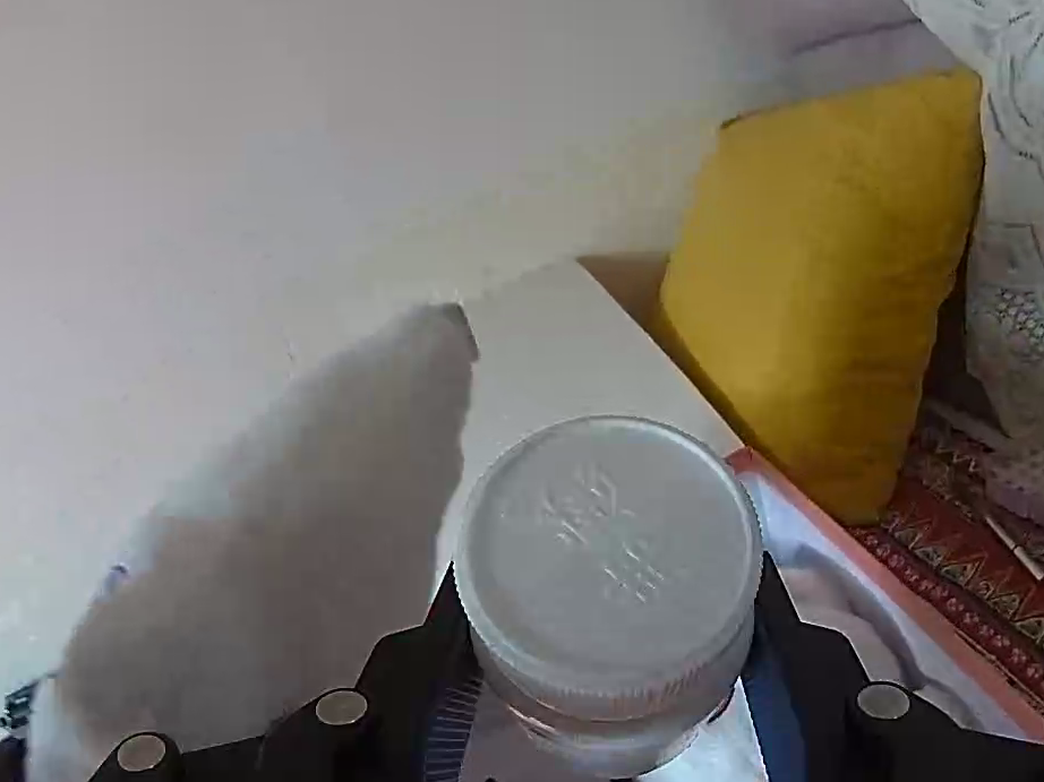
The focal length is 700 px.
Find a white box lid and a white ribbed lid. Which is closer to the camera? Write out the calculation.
White box lid: at (572, 352), depth ~ 68.8 cm
White ribbed lid: at (608, 569), depth ~ 9.3 cm
Depths: 9.3 < 68.8
Closer to the camera: white ribbed lid
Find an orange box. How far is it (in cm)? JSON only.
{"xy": [900, 603], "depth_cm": 29.3}
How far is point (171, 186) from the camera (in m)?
0.619
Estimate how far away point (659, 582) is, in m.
0.092
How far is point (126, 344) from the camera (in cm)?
64.5
